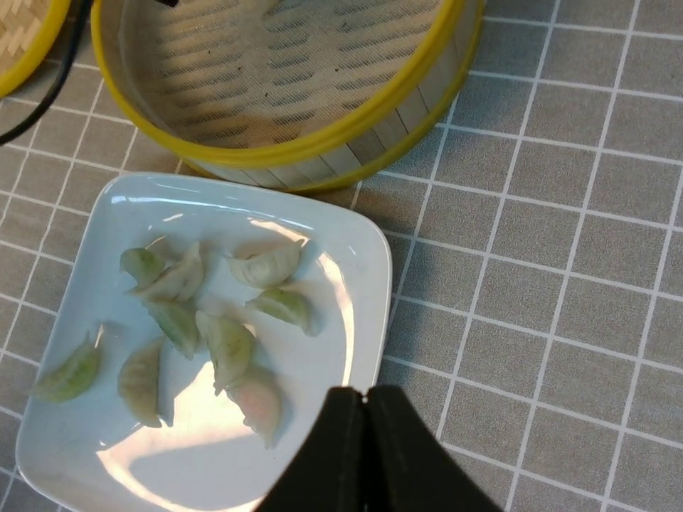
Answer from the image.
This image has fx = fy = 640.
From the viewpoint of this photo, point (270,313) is 42.7 cm away.
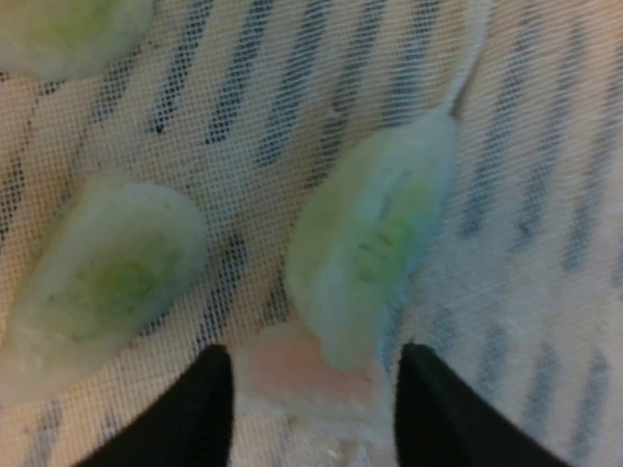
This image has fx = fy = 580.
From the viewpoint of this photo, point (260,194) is 13.5 cm away.
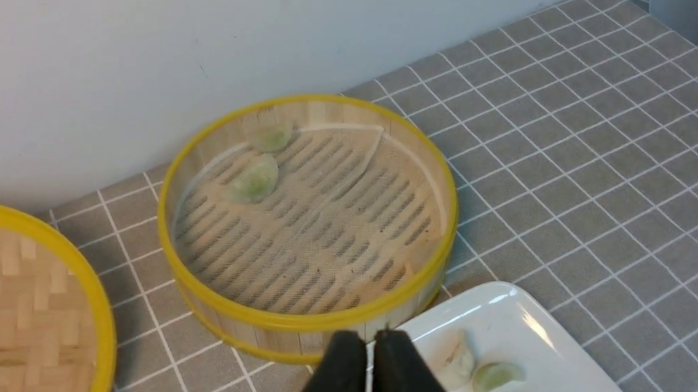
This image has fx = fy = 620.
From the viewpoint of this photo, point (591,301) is 54.7 cm away.
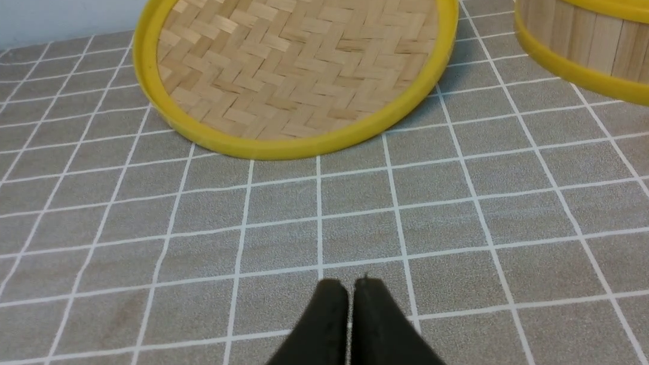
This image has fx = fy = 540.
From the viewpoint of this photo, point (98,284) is 31.7 cm away.
